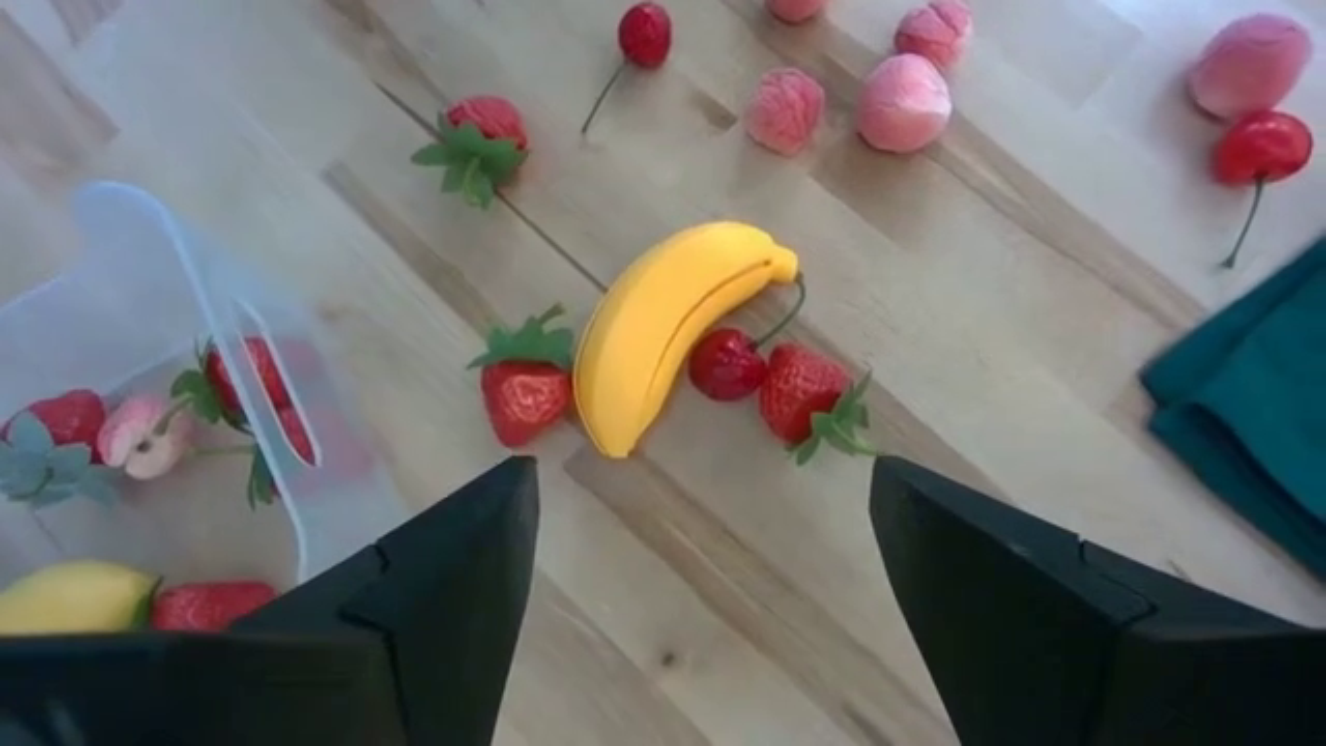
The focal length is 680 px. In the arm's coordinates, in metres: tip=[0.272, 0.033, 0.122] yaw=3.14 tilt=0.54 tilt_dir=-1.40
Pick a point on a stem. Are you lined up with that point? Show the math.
Stem: pixel (1231, 257)
Spot straight below the gripper: (732, 487)
Gap right in the image ~ 0.179 m
Gap up in the image ~ 0.080 m
Image right, in the arm's axes = (cos(yaw), sin(yaw)) = (cos(3.14), sin(3.14)) = (-1.000, 0.002)
Image up, in the arm's axes = (-sin(yaw), cos(yaw)) = (-0.002, -1.000)
Move = gap right * image right + gap up * image up = 0.179 * (-1.000, 0.002) + 0.080 * (-0.002, -1.000) = (-0.179, -0.080) m
Target = tip + move = (0.272, 0.033) + (-0.179, -0.080) = (0.093, -0.047) m
Length of the move = sqrt((-0.179)**2 + (-0.080)**2) = 0.196 m
Lined up (within 0.02 m)? 0.196 >= 0.02, so no
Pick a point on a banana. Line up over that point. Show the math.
Banana: pixel (697, 276)
Spot straight below the gripper: (732, 487)
Gap right in the image ~ -0.011 m
Gap up in the image ~ 0.068 m
Image right, in the arm's axes = (cos(yaw), sin(yaw)) = (cos(3.14), sin(3.14)) = (-1.000, 0.002)
Image up, in the arm's axes = (-sin(yaw), cos(yaw)) = (-0.002, -1.000)
Move = gap right * image right + gap up * image up = -0.011 * (-1.000, 0.002) + 0.068 * (-0.002, -1.000) = (0.011, -0.068) m
Target = tip + move = (0.272, 0.033) + (0.011, -0.068) = (0.283, -0.035) m
Length of the move = sqrt(0.011**2 + (-0.068)**2) = 0.069 m
Lined up to begin with (within 0.02 m)? 0.069 >= 0.02, so no
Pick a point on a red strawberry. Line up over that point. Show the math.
Red strawberry: pixel (195, 608)
Spot straight below the gripper: (732, 487)
Gap right in the image ~ -0.172 m
Gap up in the image ~ -0.039 m
Image right, in the arm's axes = (cos(yaw), sin(yaw)) = (cos(3.14), sin(3.14)) = (-1.000, 0.002)
Image up, in the arm's axes = (-sin(yaw), cos(yaw)) = (-0.002, -1.000)
Move = gap right * image right + gap up * image up = -0.172 * (-1.000, 0.002) + (-0.039) * (-0.002, -1.000) = (0.172, 0.039) m
Target = tip + move = (0.272, 0.033) + (0.172, 0.039) = (0.444, 0.072) m
Length of the move = sqrt(0.172**2 + 0.039**2) = 0.176 m
Lined up to begin with (within 0.02 m)? 0.176 >= 0.02, so no
